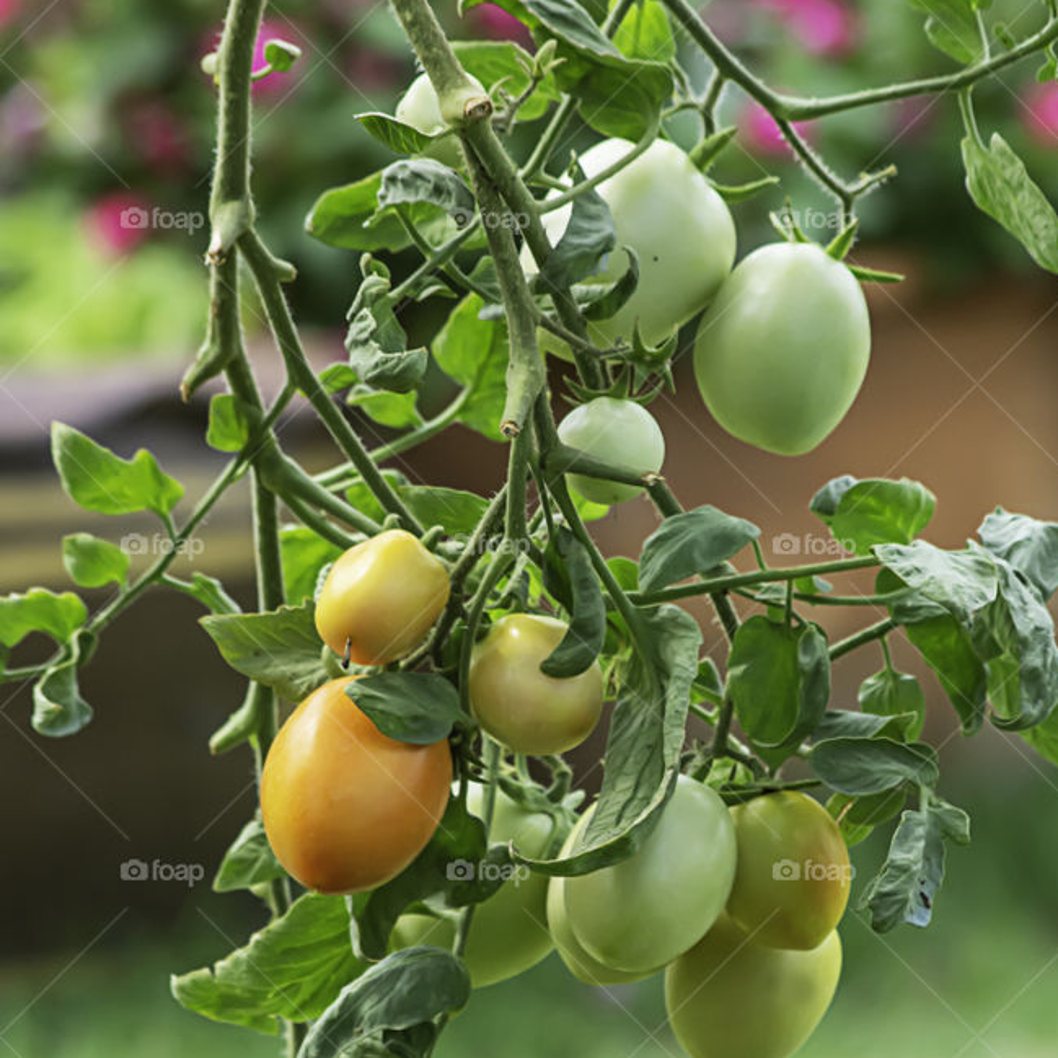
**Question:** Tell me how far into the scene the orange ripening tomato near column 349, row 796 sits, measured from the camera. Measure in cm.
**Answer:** 81.5 cm

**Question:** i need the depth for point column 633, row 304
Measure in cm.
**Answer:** 88.7 cm

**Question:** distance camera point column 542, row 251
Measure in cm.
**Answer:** 84.1 cm

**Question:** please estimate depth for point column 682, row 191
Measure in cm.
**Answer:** 88.6 cm

